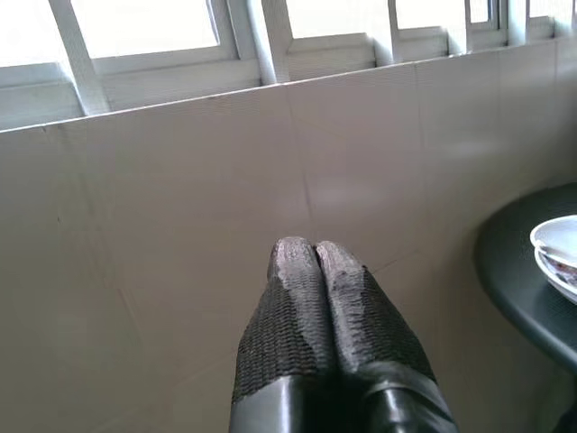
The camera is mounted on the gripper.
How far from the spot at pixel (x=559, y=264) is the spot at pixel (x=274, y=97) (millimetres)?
295

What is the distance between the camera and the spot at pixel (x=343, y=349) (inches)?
2.4

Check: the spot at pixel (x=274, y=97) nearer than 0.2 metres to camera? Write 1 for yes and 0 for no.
0

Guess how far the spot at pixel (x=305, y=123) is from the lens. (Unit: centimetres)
36.3

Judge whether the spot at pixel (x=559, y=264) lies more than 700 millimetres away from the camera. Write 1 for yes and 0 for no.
0

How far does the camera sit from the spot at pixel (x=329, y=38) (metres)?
0.469

